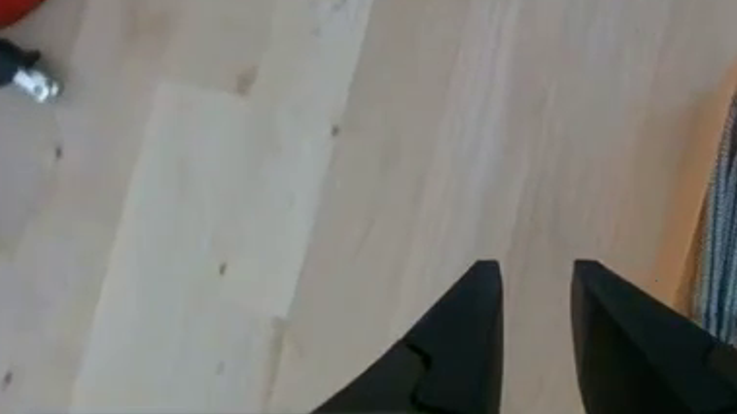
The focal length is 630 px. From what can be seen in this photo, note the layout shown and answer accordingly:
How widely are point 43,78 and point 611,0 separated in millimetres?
278

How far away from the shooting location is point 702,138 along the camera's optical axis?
27.6 cm

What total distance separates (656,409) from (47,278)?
33.3 cm

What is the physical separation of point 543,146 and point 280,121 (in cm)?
12.8

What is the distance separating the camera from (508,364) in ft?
0.965

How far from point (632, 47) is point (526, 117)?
2.43 inches

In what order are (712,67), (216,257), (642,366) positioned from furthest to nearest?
(216,257) → (712,67) → (642,366)

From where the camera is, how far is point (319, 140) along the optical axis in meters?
0.313

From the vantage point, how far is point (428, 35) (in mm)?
303

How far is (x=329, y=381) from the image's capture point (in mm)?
312

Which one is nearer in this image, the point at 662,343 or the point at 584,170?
the point at 662,343

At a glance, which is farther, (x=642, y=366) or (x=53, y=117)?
(x=53, y=117)

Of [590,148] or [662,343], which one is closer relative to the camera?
[662,343]

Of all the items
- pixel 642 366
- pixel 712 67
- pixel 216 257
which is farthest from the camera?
pixel 216 257

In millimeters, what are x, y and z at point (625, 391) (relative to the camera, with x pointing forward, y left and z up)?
(75, -32, -23)

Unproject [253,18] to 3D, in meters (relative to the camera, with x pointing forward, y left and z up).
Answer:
(0.321, 0.056, 0.094)

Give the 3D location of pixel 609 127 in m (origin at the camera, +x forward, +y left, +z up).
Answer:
(0.285, -0.115, 0.038)

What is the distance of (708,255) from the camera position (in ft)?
0.872

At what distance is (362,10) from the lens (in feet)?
1.015

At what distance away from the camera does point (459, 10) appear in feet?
0.984

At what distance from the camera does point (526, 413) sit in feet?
0.959

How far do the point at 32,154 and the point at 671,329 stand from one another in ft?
1.114

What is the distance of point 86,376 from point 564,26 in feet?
0.946
